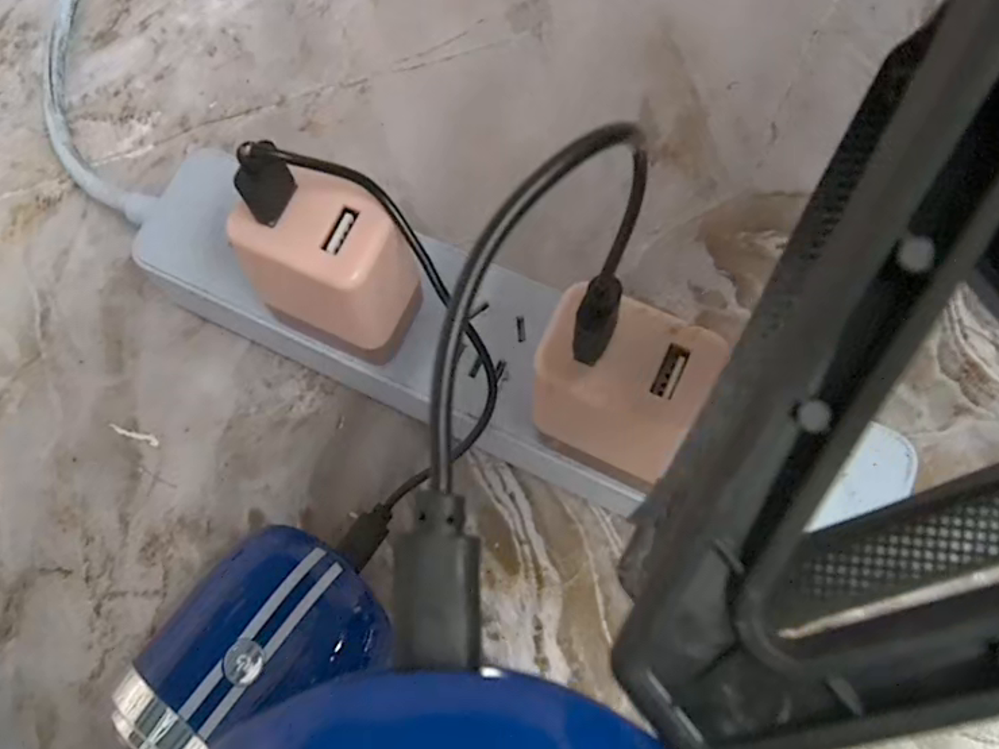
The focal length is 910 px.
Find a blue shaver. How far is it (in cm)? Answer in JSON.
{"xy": [274, 628], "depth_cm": 22.7}
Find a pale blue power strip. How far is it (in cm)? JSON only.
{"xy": [184, 251], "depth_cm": 27.4}
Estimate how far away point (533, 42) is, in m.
0.321
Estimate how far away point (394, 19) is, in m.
0.332
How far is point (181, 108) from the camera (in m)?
0.329
